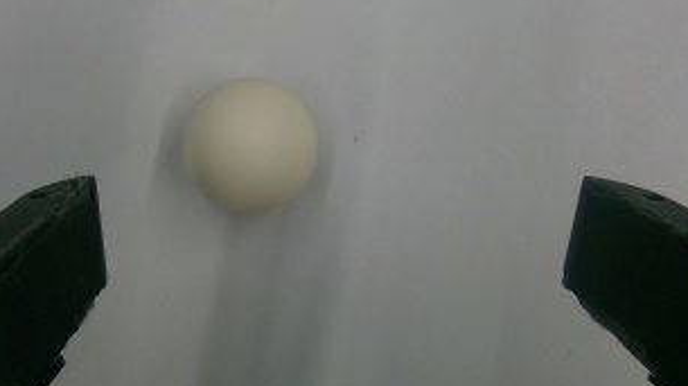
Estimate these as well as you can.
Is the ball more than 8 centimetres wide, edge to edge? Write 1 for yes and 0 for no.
0

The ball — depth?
Looks like 13.3 centimetres.

